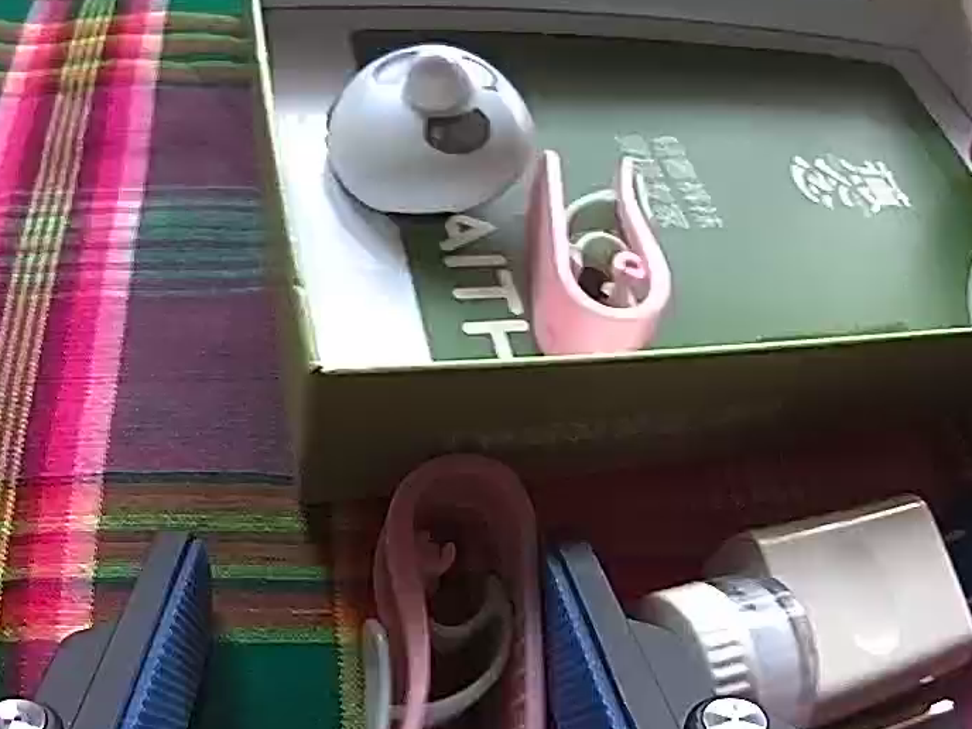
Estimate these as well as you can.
If a scanner read the photo column by column starting from the left, which would it reach first: the white round gadget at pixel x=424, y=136 or the pink clip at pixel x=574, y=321?

the white round gadget

If you numbered the white round gadget and the pink clip from right to left, which would get number 1: the white round gadget or the pink clip?

the pink clip

